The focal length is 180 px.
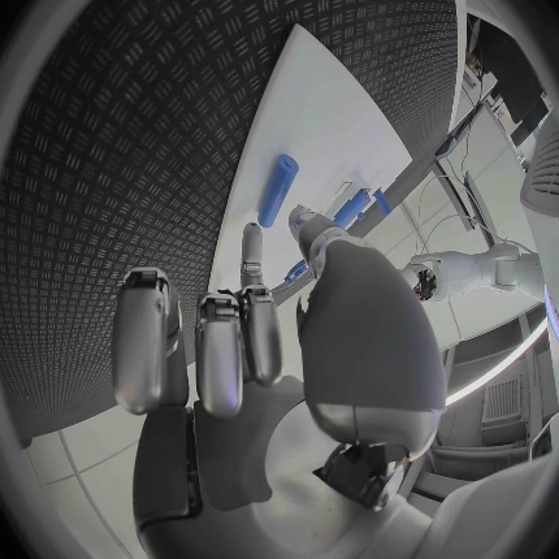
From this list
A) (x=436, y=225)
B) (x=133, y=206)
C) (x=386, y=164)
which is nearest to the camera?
(x=133, y=206)

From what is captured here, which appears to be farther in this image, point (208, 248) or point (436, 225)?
point (436, 225)

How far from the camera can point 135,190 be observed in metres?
0.07

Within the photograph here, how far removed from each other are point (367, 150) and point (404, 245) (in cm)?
143.0

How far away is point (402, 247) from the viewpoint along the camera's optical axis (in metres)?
1.25

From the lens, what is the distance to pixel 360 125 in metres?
0.12

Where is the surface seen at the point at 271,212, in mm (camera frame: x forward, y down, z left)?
(123, -38, 6)

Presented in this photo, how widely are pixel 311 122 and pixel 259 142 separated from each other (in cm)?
3.7

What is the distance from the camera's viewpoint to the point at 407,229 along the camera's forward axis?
1178 millimetres

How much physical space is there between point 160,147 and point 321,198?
160 mm

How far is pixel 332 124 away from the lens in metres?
0.10

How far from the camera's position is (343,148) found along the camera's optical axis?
13.2 cm

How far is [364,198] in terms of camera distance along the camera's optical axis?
185mm

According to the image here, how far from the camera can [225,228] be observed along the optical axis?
0.13 m

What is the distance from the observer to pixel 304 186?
149 mm

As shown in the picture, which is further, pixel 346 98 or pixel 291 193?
pixel 291 193

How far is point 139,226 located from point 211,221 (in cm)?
5.3

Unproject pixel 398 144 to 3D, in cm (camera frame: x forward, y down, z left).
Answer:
(18.7, -15.3, -16.8)

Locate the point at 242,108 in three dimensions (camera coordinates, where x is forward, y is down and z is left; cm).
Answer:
(6.8, -6.6, 1.8)

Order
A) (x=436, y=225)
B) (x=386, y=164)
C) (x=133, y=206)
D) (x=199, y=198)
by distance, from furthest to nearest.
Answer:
1. (x=436, y=225)
2. (x=386, y=164)
3. (x=199, y=198)
4. (x=133, y=206)

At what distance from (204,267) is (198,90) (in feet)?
0.45

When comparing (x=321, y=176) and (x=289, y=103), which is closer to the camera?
(x=289, y=103)

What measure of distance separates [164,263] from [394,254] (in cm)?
160.2
